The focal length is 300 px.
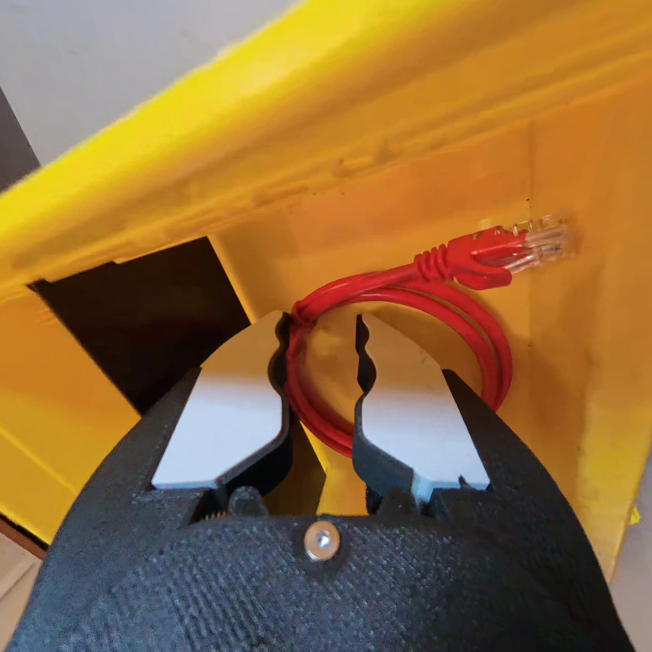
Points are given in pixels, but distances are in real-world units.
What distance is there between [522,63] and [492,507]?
6.9 centimetres

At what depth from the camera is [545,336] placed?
4.32 inches

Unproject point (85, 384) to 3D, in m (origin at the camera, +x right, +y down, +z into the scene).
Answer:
(-0.165, 0.040, 0.203)

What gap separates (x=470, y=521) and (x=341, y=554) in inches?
1.02

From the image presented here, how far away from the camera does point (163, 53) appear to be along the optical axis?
0.376 ft

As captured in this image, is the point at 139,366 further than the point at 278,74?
Yes

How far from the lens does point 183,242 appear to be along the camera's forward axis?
130mm

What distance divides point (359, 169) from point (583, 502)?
13.5cm

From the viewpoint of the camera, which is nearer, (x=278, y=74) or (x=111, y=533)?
(x=278, y=74)

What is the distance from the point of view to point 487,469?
64mm

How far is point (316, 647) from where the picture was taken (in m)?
0.038

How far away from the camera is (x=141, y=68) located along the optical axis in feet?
0.392

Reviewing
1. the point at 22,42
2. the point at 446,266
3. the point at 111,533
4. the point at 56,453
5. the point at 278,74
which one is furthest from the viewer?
the point at 56,453

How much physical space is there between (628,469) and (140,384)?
6.28 inches

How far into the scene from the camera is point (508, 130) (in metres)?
0.096

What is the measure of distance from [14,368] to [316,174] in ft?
0.723

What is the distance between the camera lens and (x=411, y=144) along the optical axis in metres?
0.059

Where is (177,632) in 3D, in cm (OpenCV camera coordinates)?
(-2.0, 4.2, 3.9)

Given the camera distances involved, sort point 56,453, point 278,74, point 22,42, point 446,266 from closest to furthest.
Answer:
point 278,74 < point 446,266 < point 22,42 < point 56,453

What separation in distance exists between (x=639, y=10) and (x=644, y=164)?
0.037 meters

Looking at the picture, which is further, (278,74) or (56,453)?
(56,453)

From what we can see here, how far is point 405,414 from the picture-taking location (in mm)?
77

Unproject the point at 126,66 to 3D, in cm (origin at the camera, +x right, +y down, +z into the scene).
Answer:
(-7.9, -10.2, 12.1)
